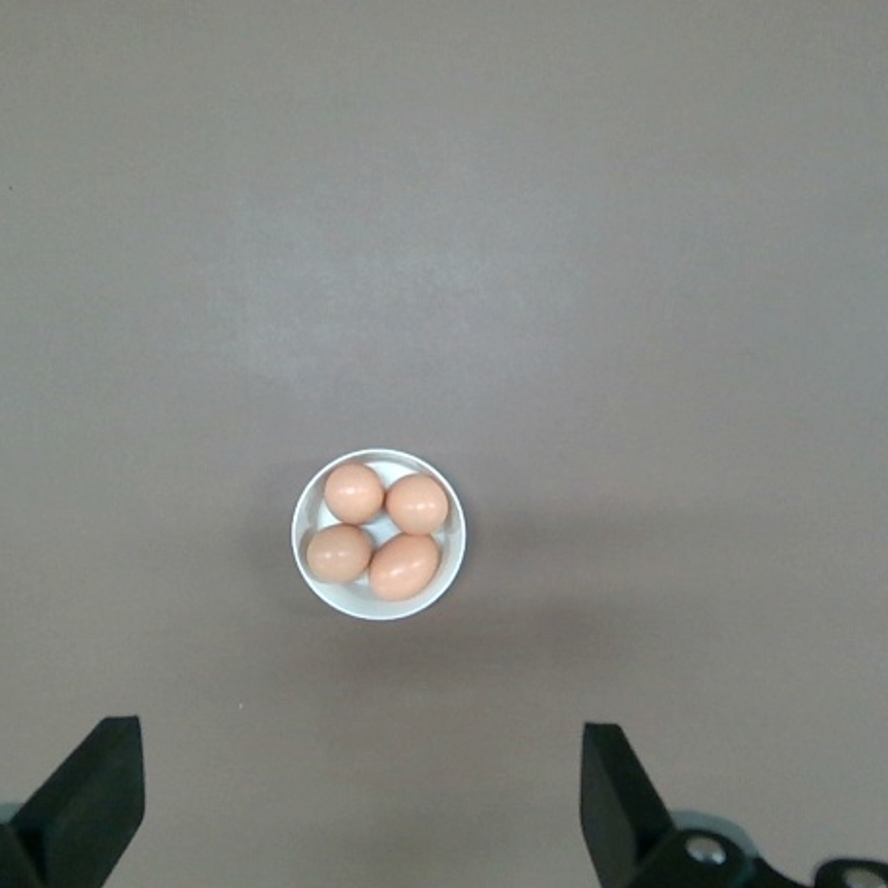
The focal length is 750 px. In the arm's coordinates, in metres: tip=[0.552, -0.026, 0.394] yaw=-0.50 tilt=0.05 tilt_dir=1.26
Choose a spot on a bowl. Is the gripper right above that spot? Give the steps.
Bowl: at (300, 527)
Where the gripper would land: (401, 518)
Gap right in the image ≈ -0.073 m
Gap up in the image ≈ -0.009 m
Image right, in the arm's axes = (cos(yaw), sin(yaw)) = (cos(-0.50), sin(-0.50)) = (0.878, -0.479)
Image up, in the arm's axes = (-sin(yaw), cos(yaw)) = (0.479, 0.878)
Move = gap right · image right + gap up · image up = -0.073 · (0.878, -0.479) + (-0.009) · (0.479, 0.878) = (-0.068, 0.027) m
Target = tip + move = (0.552, -0.026) + (-0.068, 0.027) = (0.484, 0.001) m
Distance to move = √((-0.068)² + 0.027²) = 0.073 m
Lined up (within 0.02 m)? 0.073 ≥ 0.02, so no
